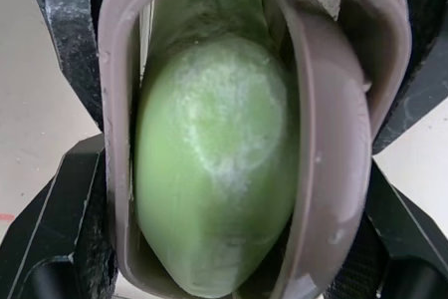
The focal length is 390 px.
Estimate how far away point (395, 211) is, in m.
0.066
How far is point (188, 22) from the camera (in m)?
0.065
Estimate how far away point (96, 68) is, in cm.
6.2
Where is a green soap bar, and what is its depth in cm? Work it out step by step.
Pixel: (218, 127)
Opposite edges: (135, 135), (298, 135)
Span in pixels = 298 - 135 = 163 px
Physical span ≈ 2.4 cm
Depth = focal length * physical span / span in pixels = 390 * 2.4 / 163 = 5.7 cm
